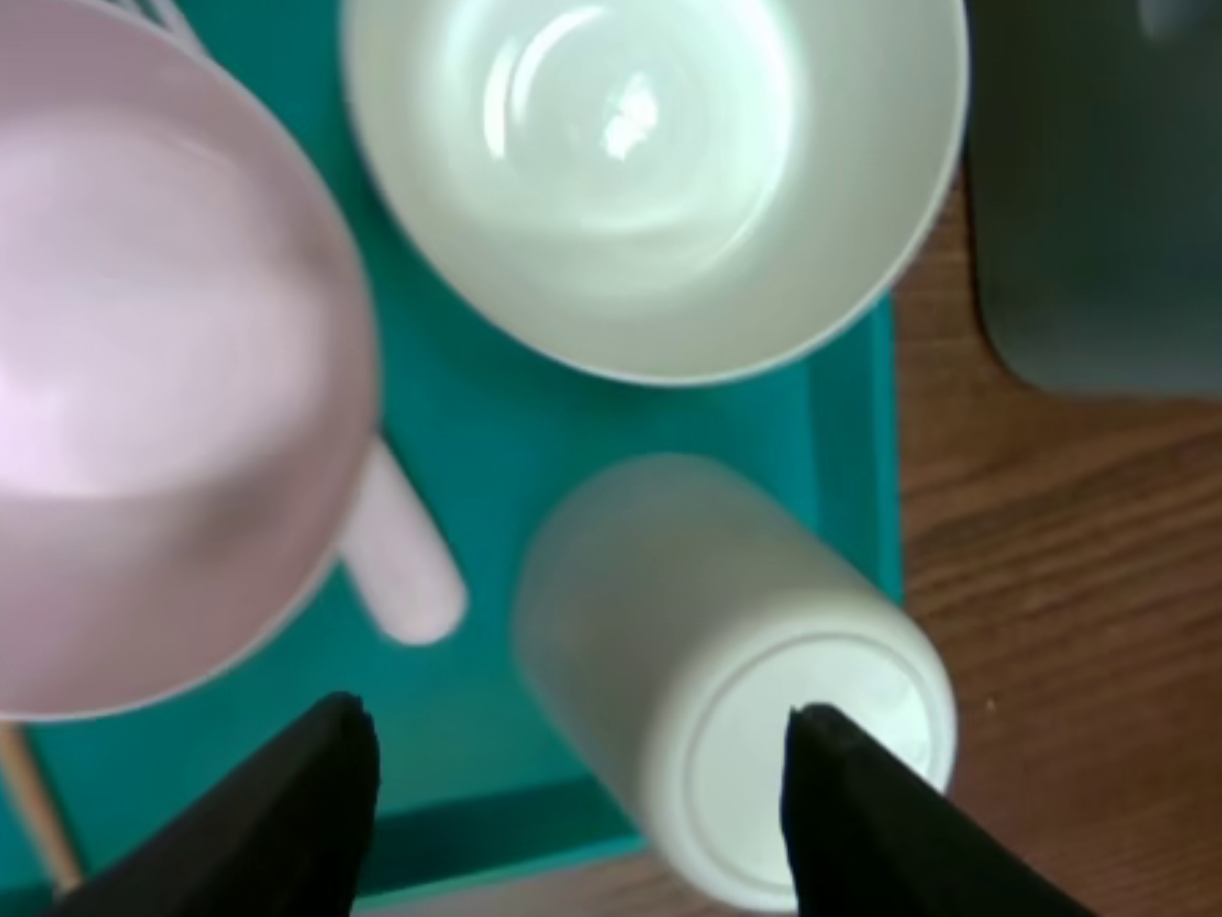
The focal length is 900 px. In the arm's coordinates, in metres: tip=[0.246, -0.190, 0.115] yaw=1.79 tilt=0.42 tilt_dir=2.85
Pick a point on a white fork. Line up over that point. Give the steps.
White fork: pixel (400, 563)
Going straight down, the gripper lands at: (471, 517)
Error right in the picture ≈ -0.016 m
Error up in the picture ≈ -0.009 m
Picture right, in the arm's axes = (cos(yaw), sin(yaw)) = (cos(1.79), sin(1.79)) = (-0.217, 0.976)
Picture up, in the arm's axes = (-sin(yaw), cos(yaw)) = (-0.976, -0.217)
Move = error right × picture right + error up × picture up = -0.016 × (-0.217, 0.976) + (-0.009) × (-0.976, -0.217) = (0.012, -0.014) m
Target = tip + move = (0.246, -0.190) + (0.012, -0.014) = (0.258, -0.204) m
Distance to move = √(0.012² + (-0.014)²) = 0.018 m
Lined up to begin with (within 0.02 m)? 0.018 < 0.02, so yes
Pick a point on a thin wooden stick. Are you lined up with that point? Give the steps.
Thin wooden stick: pixel (50, 830)
Going straight down, the gripper lands at: (471, 517)
Error right in the picture ≈ -0.094 m
Error up in the picture ≈ -0.069 m
Picture right, in the arm's axes = (cos(yaw), sin(yaw)) = (cos(1.79), sin(1.79)) = (-0.217, 0.976)
Picture up, in the arm's axes = (-sin(yaw), cos(yaw)) = (-0.976, -0.217)
Move = error right × picture right + error up × picture up = -0.094 × (-0.217, 0.976) + (-0.069) × (-0.976, -0.217) = (0.088, -0.077) m
Target = tip + move = (0.246, -0.190) + (0.088, -0.077) = (0.334, -0.267) m
Distance to move = √(0.088² + (-0.077)²) = 0.117 m
Lined up (within 0.02 m)? 0.117 ≥ 0.02, so no
